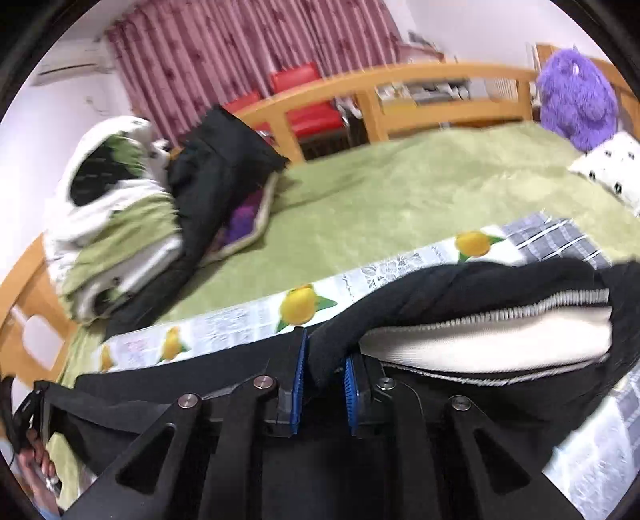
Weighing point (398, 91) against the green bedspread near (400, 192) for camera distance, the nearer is the green bedspread near (400, 192).
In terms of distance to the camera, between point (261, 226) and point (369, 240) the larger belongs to point (261, 226).
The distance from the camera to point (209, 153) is 44.9 centimetres.
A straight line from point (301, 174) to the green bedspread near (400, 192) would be 31.9 centimetres long.
